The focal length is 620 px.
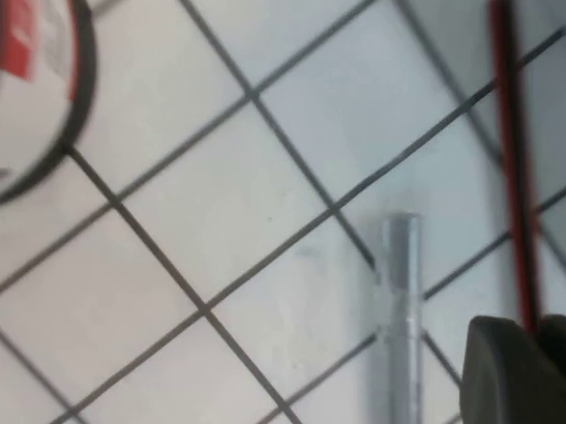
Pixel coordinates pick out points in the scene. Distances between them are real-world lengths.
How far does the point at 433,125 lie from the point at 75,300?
0.114 m

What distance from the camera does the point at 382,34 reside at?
0.578 feet

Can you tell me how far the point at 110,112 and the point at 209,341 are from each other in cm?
7.1

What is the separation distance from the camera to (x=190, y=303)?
18.2 centimetres

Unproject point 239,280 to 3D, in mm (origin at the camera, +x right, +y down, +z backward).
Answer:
(-13, 20, -183)

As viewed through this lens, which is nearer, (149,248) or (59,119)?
(59,119)

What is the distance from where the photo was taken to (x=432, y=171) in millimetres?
185

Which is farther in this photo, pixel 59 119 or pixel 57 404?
pixel 57 404

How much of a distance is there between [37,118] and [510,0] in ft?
0.426

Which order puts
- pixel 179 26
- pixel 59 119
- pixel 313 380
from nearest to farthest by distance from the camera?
pixel 59 119 < pixel 179 26 < pixel 313 380

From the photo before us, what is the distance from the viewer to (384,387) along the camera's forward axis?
194mm

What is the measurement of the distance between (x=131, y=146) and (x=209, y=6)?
4.3cm

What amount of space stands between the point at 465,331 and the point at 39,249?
0.128 metres

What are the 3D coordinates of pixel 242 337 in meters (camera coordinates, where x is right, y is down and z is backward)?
(-0.012, 0.038, -0.186)

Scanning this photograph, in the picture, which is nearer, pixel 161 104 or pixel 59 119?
pixel 59 119

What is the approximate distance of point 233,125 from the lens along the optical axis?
175 mm

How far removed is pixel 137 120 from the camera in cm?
17.2

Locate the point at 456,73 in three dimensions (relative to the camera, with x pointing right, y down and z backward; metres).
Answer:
(0.049, -0.039, -0.180)

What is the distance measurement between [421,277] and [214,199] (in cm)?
6.7

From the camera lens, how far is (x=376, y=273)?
188 mm

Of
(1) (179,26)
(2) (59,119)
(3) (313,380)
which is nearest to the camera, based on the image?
(2) (59,119)

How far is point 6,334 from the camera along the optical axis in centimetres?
17.8

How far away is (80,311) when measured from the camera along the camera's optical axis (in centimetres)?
17.9
